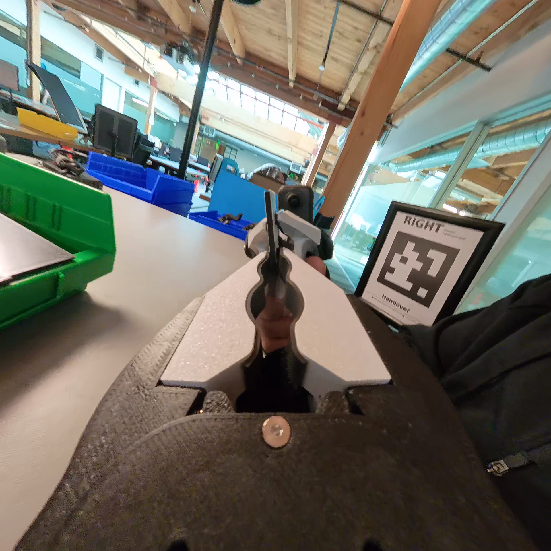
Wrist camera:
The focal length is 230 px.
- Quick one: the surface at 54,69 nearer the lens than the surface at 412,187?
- no
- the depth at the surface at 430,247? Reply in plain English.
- It's about 0.55 m away.
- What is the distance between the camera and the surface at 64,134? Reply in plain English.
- 1.85 m or so.
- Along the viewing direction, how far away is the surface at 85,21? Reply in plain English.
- It's 4.80 m away.
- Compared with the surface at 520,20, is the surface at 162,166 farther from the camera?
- yes
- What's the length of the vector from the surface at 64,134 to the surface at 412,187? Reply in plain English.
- The distance is about 4.46 m.
